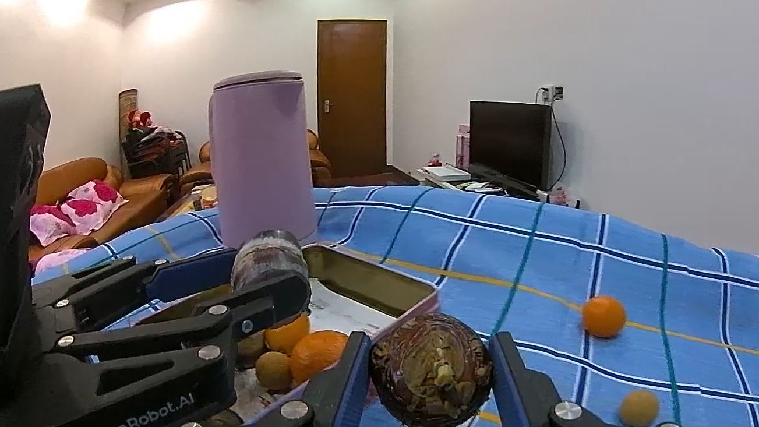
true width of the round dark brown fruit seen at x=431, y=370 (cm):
3.7
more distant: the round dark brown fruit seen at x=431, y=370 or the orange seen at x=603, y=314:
orange
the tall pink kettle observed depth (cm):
37.7
